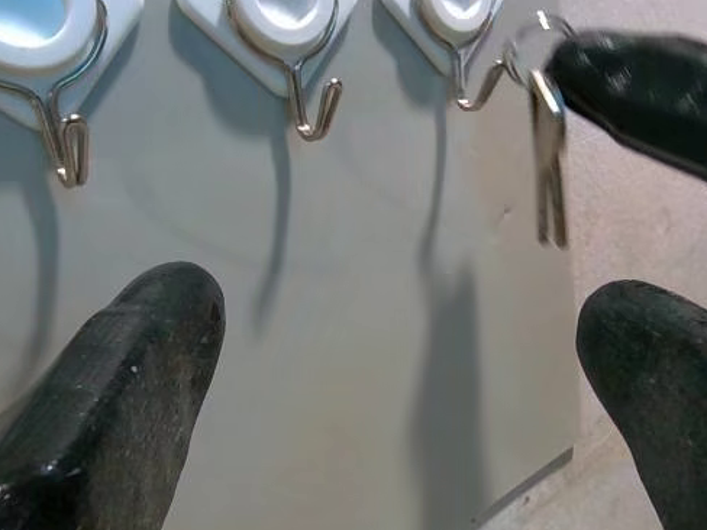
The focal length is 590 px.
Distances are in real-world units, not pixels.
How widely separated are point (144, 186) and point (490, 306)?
5.38 inches

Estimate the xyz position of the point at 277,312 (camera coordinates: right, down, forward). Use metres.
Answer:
(-0.022, 0.014, 0.170)

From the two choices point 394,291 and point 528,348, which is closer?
point 394,291

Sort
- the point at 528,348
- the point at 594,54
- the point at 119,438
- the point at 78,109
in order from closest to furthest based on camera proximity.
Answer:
1. the point at 119,438
2. the point at 78,109
3. the point at 594,54
4. the point at 528,348

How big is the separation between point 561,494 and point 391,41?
217 mm

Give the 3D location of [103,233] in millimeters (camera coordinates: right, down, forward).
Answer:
(-58, -7, 137)

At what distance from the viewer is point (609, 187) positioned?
0.27 m

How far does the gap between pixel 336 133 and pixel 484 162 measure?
6.4 cm

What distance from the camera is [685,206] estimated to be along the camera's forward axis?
31.3 centimetres

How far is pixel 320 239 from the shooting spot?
176 millimetres

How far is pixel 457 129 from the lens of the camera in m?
0.20

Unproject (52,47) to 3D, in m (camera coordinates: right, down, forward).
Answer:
(-0.062, -0.045, 0.120)

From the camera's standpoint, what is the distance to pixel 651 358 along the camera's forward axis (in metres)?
0.08

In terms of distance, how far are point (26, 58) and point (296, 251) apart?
0.270 feet

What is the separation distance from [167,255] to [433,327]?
0.328ft

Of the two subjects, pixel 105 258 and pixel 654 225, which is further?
pixel 654 225

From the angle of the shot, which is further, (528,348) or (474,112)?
(528,348)

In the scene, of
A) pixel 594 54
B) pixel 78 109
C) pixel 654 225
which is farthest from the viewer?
pixel 654 225

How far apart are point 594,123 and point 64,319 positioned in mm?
148

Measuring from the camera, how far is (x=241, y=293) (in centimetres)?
16.2

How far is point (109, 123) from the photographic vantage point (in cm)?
13.5

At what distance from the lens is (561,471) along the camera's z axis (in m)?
0.27

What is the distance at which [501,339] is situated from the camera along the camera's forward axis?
23.1 centimetres
